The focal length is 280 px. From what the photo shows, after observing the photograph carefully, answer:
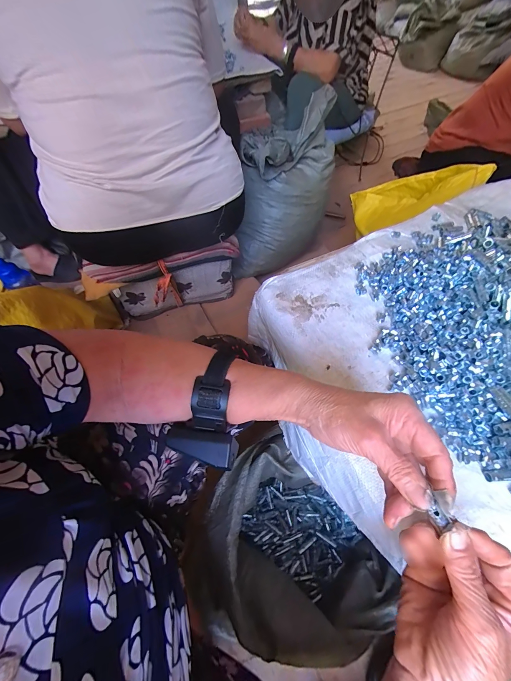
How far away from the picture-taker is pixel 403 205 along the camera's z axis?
828 mm

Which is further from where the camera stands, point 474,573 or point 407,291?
point 407,291

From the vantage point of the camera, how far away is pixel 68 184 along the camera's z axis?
52.7cm

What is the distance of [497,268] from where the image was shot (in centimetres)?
39.4

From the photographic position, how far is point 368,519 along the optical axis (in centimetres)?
32.7

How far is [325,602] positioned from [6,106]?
111.9 centimetres

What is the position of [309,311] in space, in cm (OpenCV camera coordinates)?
(8.3, -4.5, 42.8)

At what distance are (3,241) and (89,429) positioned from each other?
1.014 metres

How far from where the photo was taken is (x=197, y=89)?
54.2 centimetres

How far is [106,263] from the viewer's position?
0.700 meters

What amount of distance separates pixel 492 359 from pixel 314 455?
0.863 feet

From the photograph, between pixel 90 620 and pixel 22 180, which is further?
pixel 22 180

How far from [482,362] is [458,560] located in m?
0.246

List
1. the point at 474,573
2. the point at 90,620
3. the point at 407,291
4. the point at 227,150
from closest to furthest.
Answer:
the point at 474,573, the point at 90,620, the point at 407,291, the point at 227,150

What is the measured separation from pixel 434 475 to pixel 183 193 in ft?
2.045

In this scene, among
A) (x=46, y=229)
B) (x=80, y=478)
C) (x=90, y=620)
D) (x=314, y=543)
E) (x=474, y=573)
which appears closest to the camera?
(x=474, y=573)

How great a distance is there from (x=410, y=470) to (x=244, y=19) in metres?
1.578

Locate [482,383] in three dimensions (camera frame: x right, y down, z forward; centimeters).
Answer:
(27.8, 5.3, 34.5)

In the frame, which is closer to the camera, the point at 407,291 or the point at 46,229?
the point at 407,291

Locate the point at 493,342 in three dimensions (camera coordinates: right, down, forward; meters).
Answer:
(0.311, 0.003, 0.368)

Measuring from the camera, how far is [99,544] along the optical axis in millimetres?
247

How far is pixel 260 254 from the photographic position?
997mm

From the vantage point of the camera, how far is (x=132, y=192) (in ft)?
1.801
